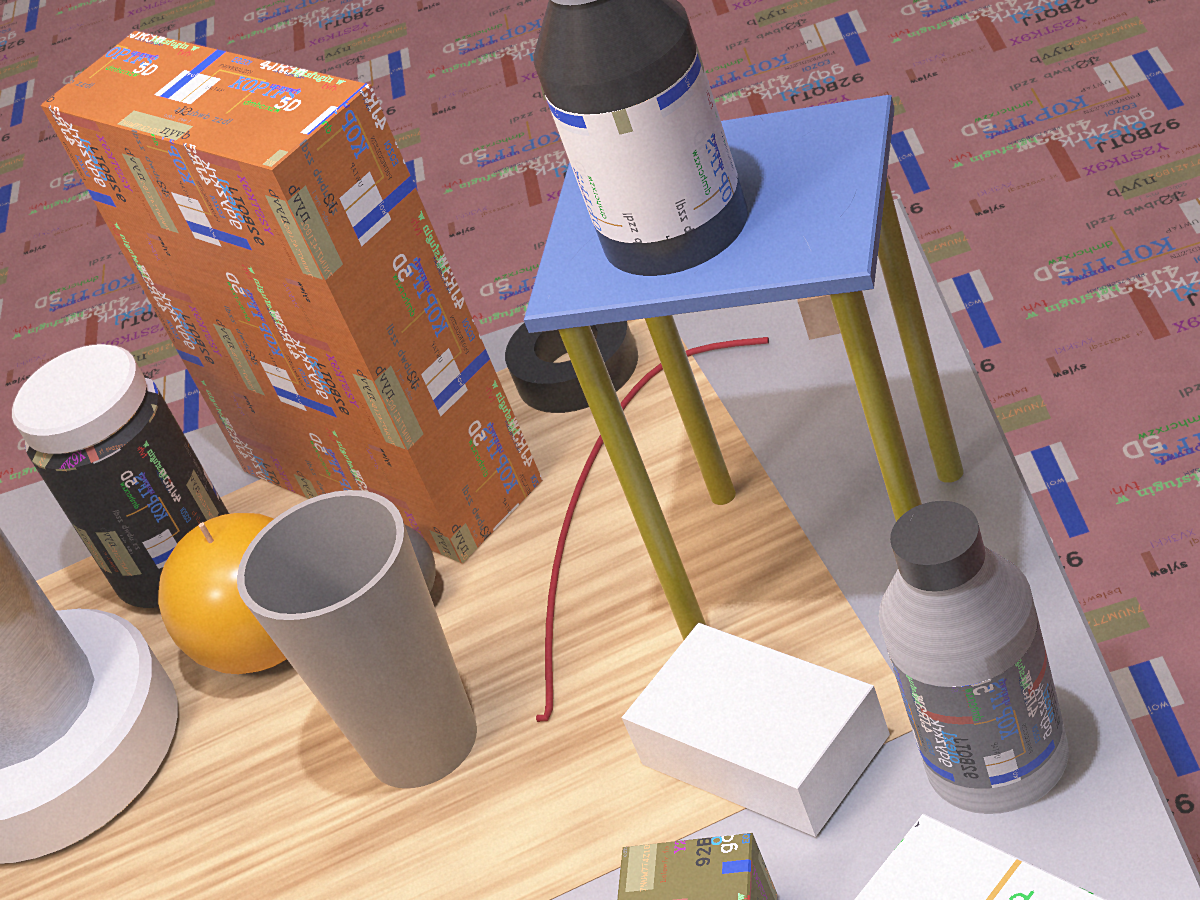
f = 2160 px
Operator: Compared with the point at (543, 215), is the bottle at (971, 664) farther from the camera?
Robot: no
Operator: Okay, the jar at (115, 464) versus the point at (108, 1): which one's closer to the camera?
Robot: the jar at (115, 464)
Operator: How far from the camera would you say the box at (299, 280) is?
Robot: 88 cm
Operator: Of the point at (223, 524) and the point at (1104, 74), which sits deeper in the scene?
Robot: the point at (1104, 74)
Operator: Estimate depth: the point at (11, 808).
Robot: 89 cm
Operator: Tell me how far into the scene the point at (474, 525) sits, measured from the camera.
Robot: 97 cm
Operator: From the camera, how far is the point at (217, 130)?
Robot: 86 cm
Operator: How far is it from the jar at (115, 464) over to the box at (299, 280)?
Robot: 14 cm
